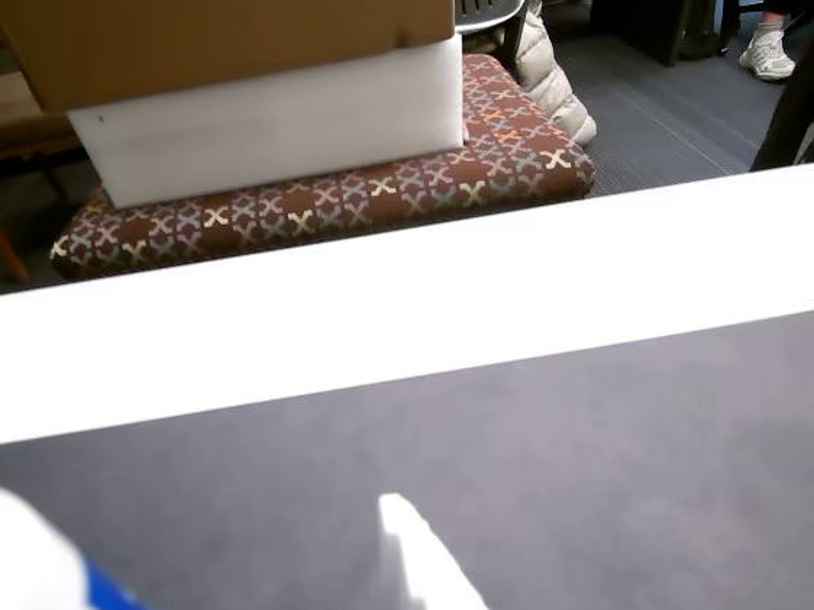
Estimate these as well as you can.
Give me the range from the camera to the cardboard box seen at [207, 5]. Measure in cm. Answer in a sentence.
The camera is separated from the cardboard box seen at [207, 5] by 44.3 cm.
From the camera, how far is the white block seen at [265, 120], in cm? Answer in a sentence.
The distance between the lens and the white block seen at [265, 120] is 51.7 cm.
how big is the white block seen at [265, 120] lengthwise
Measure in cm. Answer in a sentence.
The estimated length of the white block seen at [265, 120] is 39.6 cm.
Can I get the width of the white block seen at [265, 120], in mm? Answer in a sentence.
The white block seen at [265, 120] measures 108 mm across.
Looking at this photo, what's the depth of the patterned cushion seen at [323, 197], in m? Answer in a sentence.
The patterned cushion seen at [323, 197] sits 0.530 m from the camera.
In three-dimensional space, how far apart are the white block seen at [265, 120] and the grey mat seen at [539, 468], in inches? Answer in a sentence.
The distance of the white block seen at [265, 120] from the grey mat seen at [539, 468] is about 18.3 in.
